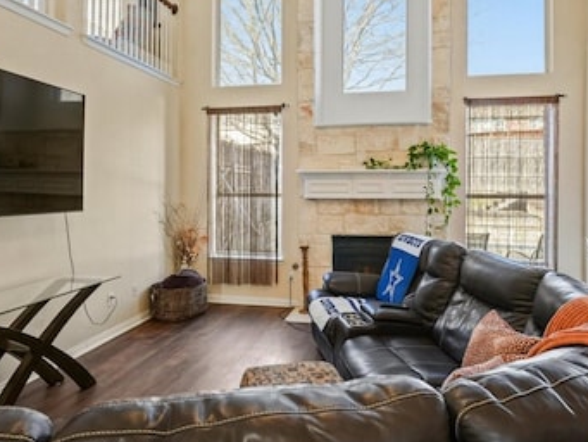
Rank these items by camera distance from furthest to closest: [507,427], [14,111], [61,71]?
[61,71], [14,111], [507,427]

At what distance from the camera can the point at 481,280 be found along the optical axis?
2.54 m

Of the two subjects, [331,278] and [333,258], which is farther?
[333,258]

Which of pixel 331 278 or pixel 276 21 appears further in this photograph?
pixel 276 21

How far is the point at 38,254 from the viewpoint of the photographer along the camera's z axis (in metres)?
3.29

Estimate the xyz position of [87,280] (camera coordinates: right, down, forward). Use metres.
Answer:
(-1.37, 0.38, 3.11)

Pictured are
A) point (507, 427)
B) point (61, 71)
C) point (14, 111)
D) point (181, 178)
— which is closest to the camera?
point (507, 427)

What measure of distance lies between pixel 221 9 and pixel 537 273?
4.75 meters

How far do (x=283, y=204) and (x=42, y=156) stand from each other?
268cm

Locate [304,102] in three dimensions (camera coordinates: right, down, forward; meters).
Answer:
(0.12, -1.34, 5.00)

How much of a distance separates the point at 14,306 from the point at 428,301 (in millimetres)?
2355

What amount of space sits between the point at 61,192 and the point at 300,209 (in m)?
2.54

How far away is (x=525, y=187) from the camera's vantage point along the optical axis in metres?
4.75

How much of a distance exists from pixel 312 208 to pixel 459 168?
1.66 metres

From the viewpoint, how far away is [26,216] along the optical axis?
3.16 m

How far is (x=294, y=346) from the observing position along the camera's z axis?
12.9 feet

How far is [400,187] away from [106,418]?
14.1 ft

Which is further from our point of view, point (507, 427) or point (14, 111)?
point (14, 111)

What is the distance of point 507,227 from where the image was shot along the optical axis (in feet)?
15.9

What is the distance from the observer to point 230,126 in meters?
5.28

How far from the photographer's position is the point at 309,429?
800 mm

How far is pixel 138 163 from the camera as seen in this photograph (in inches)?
179

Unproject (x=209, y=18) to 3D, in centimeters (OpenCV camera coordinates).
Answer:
(-100, -243, 529)
